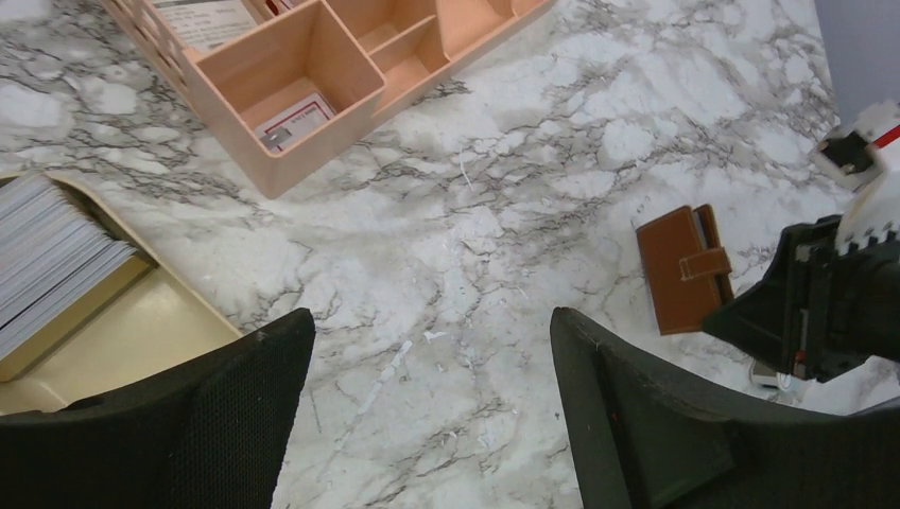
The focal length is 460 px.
Query: Compared with the card holder at (x=679, y=246), is the tan tray at (x=358, y=48) farther from the camera or closer to it?
Result: Closer.
Query: Answer right or left: where is the tan tray at (x=358, y=48) relative to the card holder at (x=679, y=246) in the photo?
Result: Left.
Query: To bring the card holder at (x=679, y=246) over to the tan tray at (x=358, y=48), does the robot need to move it down or up in the image?
Result: Up.
